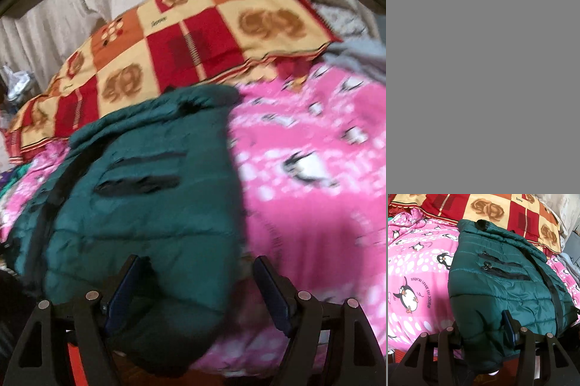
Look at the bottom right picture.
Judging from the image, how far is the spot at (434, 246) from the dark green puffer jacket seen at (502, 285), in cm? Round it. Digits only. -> 17
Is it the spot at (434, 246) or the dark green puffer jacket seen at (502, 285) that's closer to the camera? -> dark green puffer jacket seen at (502, 285)
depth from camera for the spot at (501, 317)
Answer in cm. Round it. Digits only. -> 10
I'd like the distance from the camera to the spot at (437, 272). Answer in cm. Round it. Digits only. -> 14
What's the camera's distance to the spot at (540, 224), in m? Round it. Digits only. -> 0.47
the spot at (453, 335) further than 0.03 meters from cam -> yep
